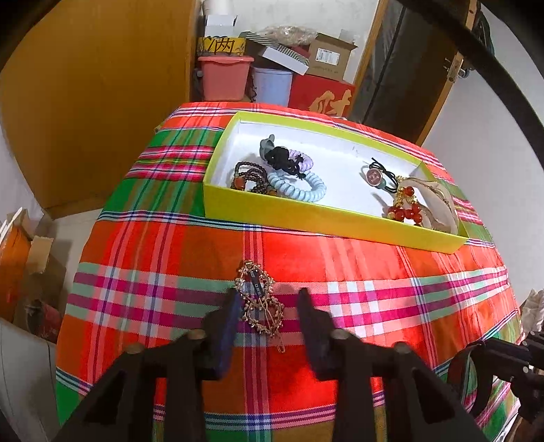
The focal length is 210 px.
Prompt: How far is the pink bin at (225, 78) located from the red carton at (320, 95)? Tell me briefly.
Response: Around 539mm.

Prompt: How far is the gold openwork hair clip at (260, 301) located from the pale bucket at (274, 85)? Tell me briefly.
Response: Around 960mm.

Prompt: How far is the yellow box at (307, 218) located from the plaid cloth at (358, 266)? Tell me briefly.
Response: Around 56mm.

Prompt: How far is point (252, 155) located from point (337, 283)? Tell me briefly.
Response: Around 156mm.

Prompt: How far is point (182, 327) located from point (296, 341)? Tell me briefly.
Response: Around 69mm.

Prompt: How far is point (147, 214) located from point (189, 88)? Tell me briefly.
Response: Around 574mm.

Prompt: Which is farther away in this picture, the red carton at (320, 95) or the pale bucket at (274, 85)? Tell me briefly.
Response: The red carton lies farther out.

